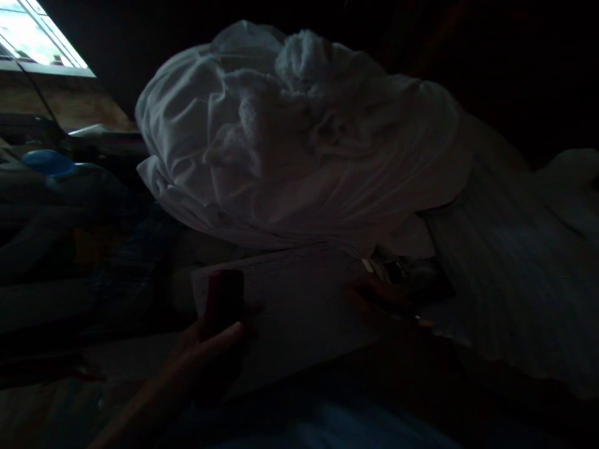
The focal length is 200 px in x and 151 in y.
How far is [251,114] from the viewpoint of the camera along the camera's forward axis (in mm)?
148

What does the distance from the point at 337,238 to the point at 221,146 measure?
9.78 inches

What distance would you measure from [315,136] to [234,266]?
27.5 cm

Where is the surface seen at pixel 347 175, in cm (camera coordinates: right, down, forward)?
(4.8, -6.4, 19.5)

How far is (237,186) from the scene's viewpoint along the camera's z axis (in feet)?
0.56

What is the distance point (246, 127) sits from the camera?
152 mm

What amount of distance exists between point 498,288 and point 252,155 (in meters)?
0.43

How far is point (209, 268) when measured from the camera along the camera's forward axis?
0.32 metres

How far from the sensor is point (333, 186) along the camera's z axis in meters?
0.20

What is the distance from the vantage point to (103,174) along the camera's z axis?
0.845 ft

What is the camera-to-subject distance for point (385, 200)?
0.23m

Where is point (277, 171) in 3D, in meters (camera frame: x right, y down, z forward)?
(-0.021, -0.068, 0.190)

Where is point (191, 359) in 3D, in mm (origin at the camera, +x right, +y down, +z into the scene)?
(-102, 168, 188)

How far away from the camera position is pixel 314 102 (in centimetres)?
18.2

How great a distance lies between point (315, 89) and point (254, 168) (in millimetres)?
114

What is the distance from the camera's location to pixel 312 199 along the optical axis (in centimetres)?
19.9
